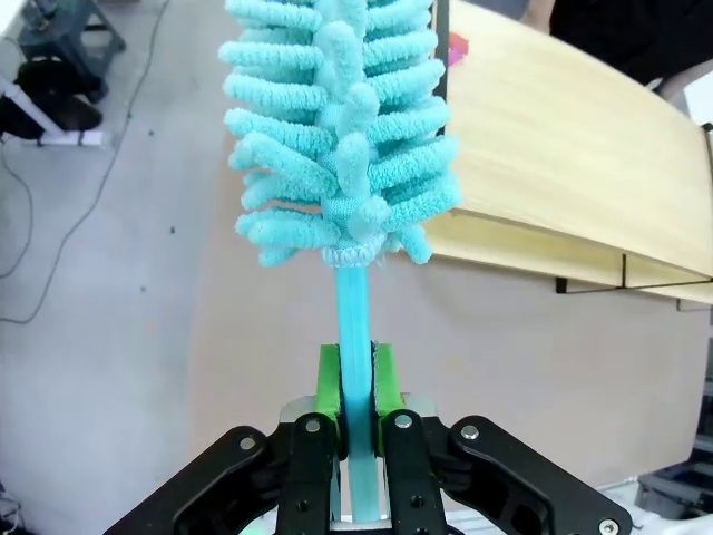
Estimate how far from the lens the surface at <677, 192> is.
About 0.325 m.
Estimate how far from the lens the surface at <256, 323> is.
About 0.567 m.
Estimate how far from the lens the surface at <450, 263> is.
About 0.632 m.
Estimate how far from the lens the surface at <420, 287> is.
About 0.619 m.
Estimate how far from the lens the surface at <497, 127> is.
About 0.283 m.
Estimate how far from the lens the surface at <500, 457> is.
About 0.093 m.
